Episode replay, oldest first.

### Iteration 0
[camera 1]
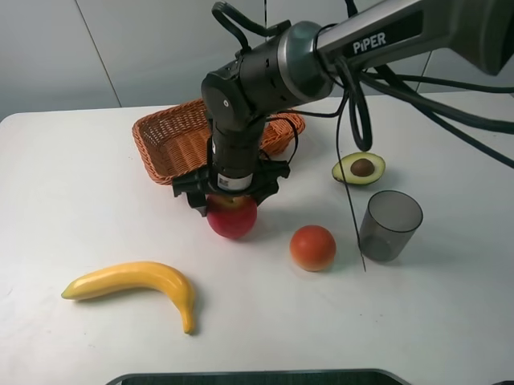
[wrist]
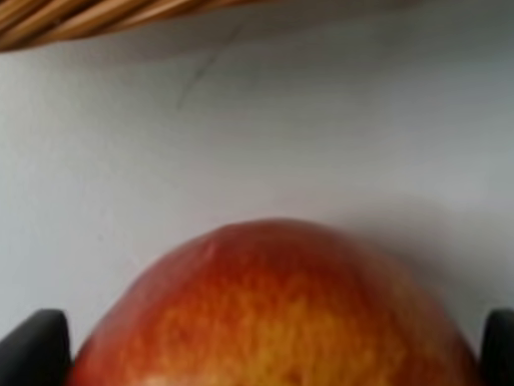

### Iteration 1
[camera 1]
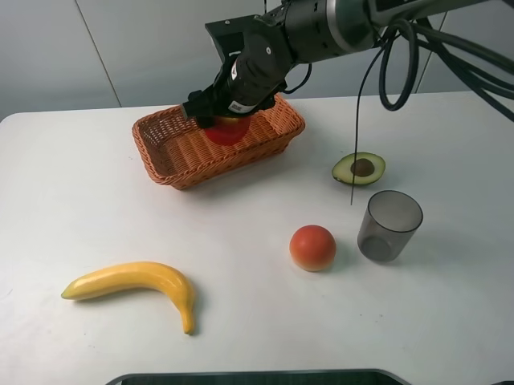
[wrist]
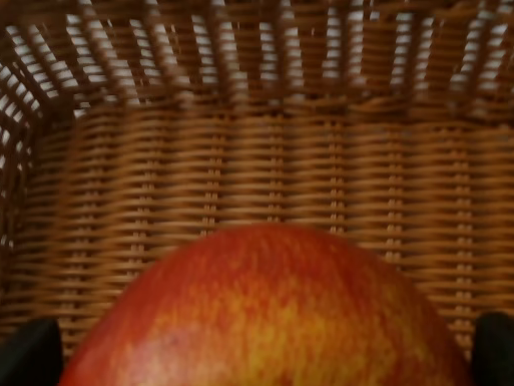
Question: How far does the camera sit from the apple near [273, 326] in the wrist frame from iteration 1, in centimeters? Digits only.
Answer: 8.9

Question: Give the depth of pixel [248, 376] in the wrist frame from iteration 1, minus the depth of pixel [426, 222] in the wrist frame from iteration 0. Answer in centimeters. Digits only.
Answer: -7.7

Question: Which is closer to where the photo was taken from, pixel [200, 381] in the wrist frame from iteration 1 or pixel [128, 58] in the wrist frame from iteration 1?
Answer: pixel [200, 381] in the wrist frame from iteration 1

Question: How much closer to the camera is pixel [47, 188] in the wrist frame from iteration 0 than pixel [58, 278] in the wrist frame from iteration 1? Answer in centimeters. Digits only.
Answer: 8.8

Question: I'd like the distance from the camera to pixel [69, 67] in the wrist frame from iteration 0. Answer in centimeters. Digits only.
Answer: 15.9

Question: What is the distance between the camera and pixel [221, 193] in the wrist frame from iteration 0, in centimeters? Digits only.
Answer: 16.4

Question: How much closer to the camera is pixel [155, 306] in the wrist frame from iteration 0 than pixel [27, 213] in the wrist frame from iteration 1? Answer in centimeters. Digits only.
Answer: 17.5

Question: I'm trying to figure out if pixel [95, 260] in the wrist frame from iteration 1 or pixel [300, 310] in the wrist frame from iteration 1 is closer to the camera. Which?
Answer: pixel [300, 310] in the wrist frame from iteration 1

